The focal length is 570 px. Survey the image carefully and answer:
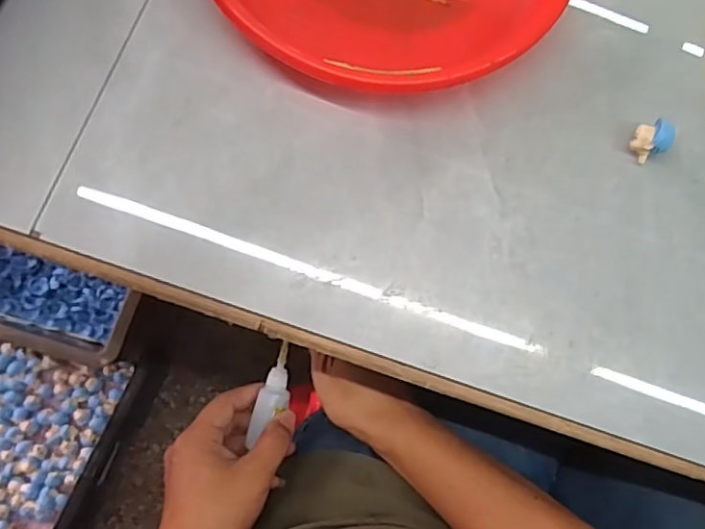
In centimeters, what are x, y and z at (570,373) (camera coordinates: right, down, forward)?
(14.0, 7.0, 34.6)

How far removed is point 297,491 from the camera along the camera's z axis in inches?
18.39

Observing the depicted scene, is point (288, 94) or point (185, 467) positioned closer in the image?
point (288, 94)

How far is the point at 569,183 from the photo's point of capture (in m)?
0.367

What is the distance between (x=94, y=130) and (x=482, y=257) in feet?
0.834

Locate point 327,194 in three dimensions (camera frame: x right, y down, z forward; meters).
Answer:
(-0.013, -0.045, 0.374)

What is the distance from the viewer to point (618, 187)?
36.5cm

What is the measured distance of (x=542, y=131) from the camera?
14.73 inches

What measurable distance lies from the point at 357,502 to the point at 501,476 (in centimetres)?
11.1

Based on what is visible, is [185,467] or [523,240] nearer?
[523,240]

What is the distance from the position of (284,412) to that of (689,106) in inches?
15.34

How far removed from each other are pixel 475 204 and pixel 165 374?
844 millimetres

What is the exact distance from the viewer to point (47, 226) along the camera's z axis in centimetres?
37.6

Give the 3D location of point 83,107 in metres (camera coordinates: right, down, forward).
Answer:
(-0.162, -0.097, 0.387)

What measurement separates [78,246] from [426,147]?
0.221 m

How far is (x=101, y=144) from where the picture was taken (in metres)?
0.384

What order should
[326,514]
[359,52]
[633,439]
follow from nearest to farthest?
[633,439]
[359,52]
[326,514]

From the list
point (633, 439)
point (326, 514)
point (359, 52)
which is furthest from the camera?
point (326, 514)

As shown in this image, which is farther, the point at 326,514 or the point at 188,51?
the point at 326,514

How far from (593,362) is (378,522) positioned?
0.638ft

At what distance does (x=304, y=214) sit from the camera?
37.2 centimetres

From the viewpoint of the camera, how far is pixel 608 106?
1.236 ft

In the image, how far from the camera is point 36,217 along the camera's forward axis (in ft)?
1.235
